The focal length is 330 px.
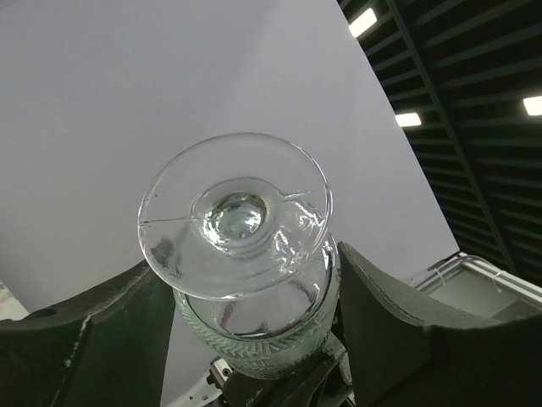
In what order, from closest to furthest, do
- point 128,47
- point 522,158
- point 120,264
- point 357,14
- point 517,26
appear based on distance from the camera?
point 128,47 < point 120,264 < point 517,26 < point 522,158 < point 357,14

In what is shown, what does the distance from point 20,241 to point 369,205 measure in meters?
0.807

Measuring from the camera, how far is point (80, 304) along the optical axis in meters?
0.080

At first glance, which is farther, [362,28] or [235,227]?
[362,28]

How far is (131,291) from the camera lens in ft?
0.297

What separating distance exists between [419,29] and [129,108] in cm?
226.5

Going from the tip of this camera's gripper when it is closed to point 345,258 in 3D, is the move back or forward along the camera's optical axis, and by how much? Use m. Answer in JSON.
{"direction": "back", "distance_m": 0.028}

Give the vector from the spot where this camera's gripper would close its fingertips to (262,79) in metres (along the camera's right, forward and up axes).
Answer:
(-0.017, 0.577, 0.300)

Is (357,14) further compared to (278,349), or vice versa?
(357,14)

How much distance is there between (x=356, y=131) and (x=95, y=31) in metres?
0.599

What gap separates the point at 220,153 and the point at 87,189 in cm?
73.5

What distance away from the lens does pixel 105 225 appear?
0.751m

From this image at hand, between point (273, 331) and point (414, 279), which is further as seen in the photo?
point (414, 279)

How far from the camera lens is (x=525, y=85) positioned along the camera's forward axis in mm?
1823

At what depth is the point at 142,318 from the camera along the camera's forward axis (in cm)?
9.0

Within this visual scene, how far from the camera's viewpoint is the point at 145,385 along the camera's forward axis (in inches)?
3.61

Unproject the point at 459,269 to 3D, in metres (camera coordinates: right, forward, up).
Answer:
(0.481, 0.854, -0.159)

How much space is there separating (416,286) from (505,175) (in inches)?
78.86

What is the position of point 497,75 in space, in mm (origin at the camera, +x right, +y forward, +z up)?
(1302, 1908, 771)

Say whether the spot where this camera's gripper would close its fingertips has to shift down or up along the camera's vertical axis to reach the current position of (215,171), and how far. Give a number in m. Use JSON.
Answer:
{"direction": "up", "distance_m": 0.031}

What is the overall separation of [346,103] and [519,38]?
1.572 meters

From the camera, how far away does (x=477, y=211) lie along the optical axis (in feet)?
9.168

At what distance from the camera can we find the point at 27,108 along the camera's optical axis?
690 millimetres

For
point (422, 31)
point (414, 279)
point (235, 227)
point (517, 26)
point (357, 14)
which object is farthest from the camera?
point (357, 14)

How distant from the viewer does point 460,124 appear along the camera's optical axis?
7.907 feet

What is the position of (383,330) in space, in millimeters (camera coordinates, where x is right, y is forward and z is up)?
(23, 69, -26)

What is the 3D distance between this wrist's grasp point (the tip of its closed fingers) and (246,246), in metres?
0.050
